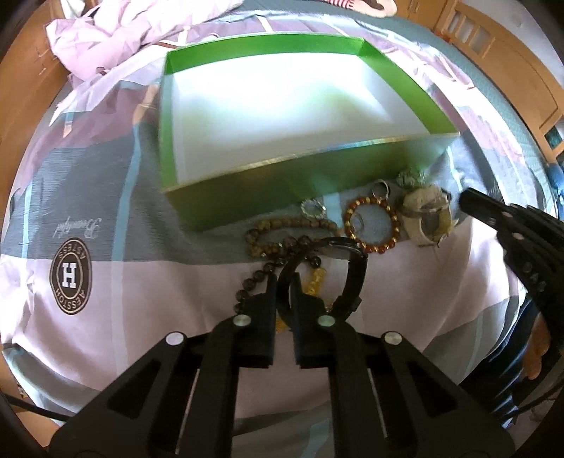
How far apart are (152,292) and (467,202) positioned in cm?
26.1

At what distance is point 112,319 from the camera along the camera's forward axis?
5.30 inches

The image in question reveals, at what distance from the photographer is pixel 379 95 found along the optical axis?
250 millimetres

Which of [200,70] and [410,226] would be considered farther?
[200,70]

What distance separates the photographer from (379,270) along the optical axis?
0.571 ft

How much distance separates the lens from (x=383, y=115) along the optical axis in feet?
0.814

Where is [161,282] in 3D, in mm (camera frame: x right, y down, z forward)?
(-97, 46, 153)

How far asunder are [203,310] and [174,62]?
0.266 m

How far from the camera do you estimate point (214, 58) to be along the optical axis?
0.196 meters

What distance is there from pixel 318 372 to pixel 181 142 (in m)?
0.251

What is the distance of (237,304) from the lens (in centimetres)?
15.2

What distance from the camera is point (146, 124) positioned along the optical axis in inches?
7.58

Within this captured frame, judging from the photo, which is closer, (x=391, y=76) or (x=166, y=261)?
(x=166, y=261)

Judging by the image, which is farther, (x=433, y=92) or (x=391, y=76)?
(x=433, y=92)

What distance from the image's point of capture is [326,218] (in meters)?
0.186

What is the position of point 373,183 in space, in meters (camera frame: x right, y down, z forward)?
(0.092, -0.042, 0.201)

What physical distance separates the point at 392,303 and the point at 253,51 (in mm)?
318

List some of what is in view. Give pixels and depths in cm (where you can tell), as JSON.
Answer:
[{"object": "brown wooden bead string", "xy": [271, 235]}, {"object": "black watch", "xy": [347, 270]}, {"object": "bedsheet", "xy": [106, 317], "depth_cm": 13.4}, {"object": "amber bead bracelet", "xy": [373, 226]}, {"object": "green box", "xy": [247, 190], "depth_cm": 13.4}, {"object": "bed sheet", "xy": [106, 197], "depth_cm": 17.2}]
